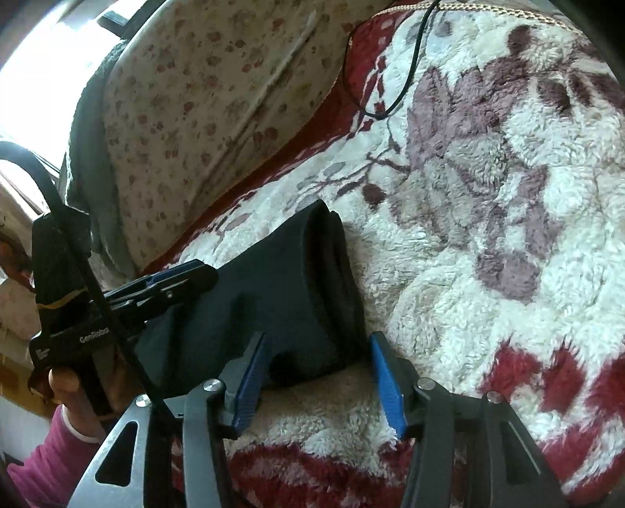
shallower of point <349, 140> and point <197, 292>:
point <197, 292>
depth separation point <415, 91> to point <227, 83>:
19.1 centimetres
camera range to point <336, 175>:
22.0 centimetres
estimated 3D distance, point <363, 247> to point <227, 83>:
44.7 centimetres
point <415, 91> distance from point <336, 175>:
11.3 centimetres
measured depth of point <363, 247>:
15.9 centimetres
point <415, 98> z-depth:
14.5 centimetres
